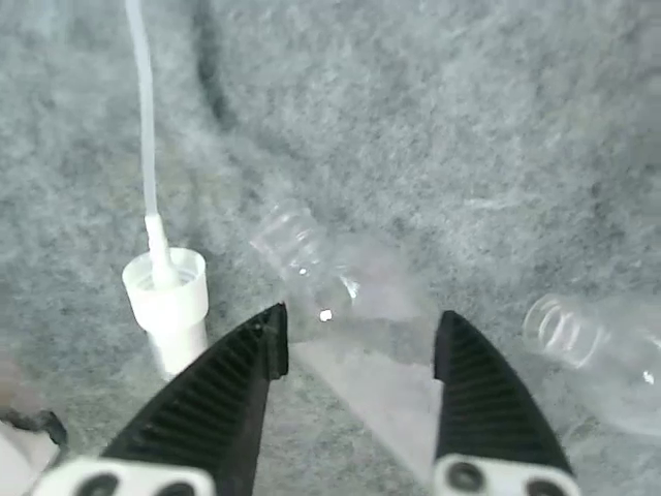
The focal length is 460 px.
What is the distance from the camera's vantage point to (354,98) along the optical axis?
131 mm

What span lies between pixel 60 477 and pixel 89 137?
10.1 cm

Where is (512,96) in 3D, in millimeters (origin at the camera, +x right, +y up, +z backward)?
(49, 43, -132)

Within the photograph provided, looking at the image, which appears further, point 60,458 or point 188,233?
point 60,458

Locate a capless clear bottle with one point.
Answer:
(331, 284)

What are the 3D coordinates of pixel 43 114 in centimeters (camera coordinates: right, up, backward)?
(-8.7, 4.0, -13.7)

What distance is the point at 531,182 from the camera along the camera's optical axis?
0.142 m

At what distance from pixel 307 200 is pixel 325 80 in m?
0.036

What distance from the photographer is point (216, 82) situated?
130mm

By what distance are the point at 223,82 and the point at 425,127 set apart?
0.192 ft

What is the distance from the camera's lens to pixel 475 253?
0.497ft

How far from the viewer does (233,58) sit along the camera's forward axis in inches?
5.04

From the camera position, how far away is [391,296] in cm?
15.9

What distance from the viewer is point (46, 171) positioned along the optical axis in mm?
144

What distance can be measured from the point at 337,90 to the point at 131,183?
7.0 cm

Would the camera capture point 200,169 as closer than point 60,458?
Yes

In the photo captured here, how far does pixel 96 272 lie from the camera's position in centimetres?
16.0

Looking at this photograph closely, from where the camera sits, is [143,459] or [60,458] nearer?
[143,459]
